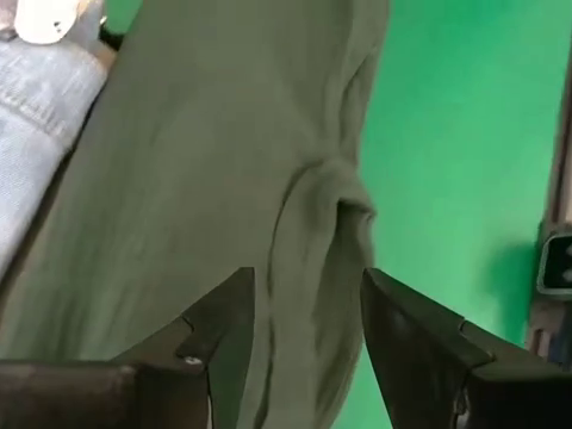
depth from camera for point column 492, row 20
34.2 cm.
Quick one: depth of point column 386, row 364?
8.6 cm.
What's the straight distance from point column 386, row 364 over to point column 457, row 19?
33.8 cm.
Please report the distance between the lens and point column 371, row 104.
29.4 cm.
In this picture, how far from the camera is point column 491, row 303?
27.5 cm.
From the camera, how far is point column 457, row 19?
33.3 cm.
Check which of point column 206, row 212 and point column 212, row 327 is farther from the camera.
Point column 206, row 212.
